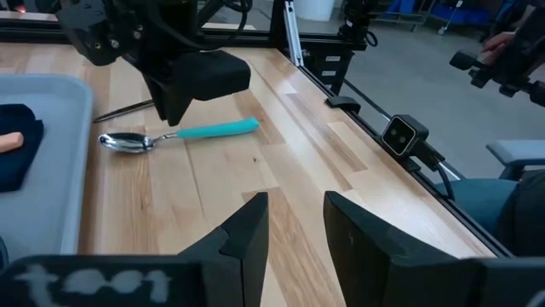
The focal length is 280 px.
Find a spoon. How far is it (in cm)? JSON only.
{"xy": [125, 141], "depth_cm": 31.0}
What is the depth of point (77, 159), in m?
0.265
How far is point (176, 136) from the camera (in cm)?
35.0
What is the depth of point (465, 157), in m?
2.097
